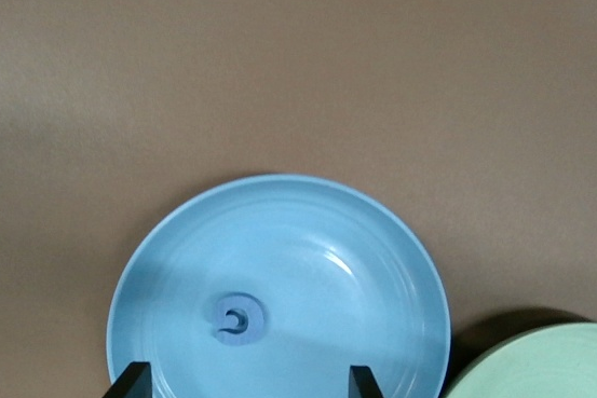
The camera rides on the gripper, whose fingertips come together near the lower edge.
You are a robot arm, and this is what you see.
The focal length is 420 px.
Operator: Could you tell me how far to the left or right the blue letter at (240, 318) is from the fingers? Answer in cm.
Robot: I'd say 1.2 centimetres to the left.
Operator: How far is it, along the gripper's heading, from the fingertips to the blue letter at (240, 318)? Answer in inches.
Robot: 3.5 inches ahead.
